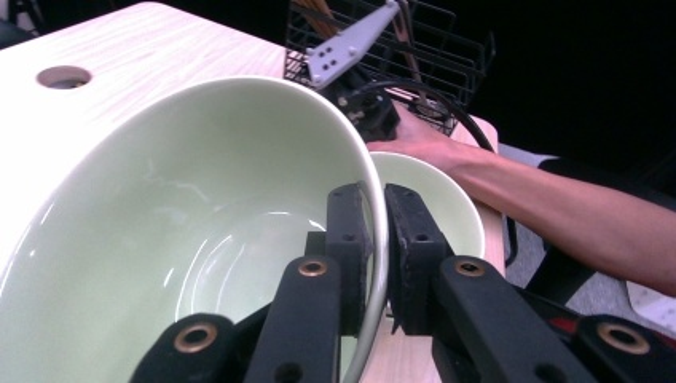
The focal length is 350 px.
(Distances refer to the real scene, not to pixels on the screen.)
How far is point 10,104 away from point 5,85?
36 millimetres

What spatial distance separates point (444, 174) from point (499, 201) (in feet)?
0.472

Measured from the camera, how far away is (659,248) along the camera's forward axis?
34.0 centimetres

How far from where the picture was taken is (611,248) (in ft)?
1.162

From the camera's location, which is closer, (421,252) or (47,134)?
(421,252)

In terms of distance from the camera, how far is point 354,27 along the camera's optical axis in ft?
0.888

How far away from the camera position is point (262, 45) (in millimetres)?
545

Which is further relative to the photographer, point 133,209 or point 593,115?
point 593,115

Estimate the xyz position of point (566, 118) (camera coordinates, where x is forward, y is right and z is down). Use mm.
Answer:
(1072, 713, -226)

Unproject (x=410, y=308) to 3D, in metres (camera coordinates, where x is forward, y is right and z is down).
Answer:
(0.077, 0.016, 0.026)

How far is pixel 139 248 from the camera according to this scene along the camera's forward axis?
0.510 ft

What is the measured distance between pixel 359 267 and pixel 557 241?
38.1 centimetres

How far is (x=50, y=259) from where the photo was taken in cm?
11.6

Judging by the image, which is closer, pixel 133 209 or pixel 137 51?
pixel 133 209

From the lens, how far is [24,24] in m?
0.898

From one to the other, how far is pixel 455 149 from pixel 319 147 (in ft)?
0.768

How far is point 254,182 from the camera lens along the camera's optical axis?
18.2 cm
